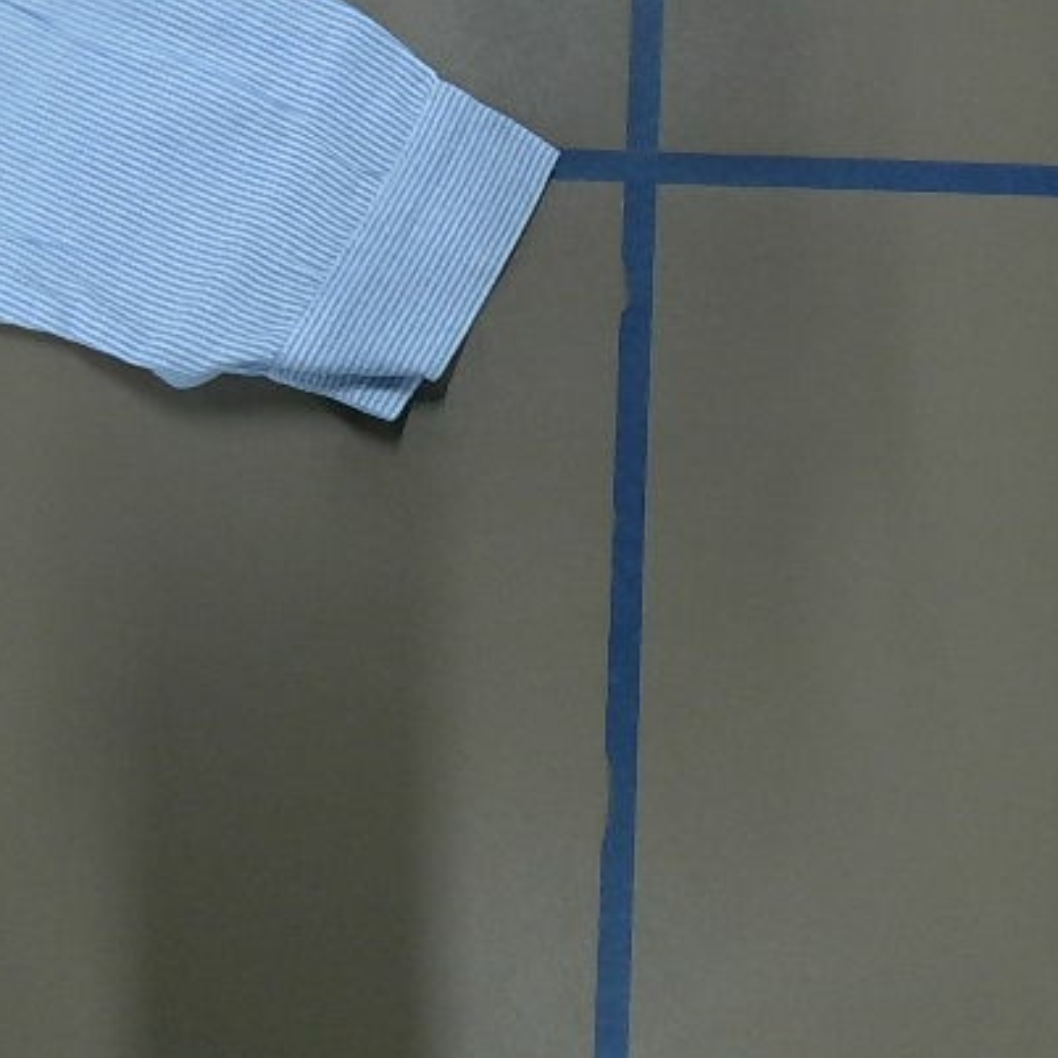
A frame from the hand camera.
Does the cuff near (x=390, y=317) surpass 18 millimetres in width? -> yes
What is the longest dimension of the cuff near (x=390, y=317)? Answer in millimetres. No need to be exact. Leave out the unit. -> 101
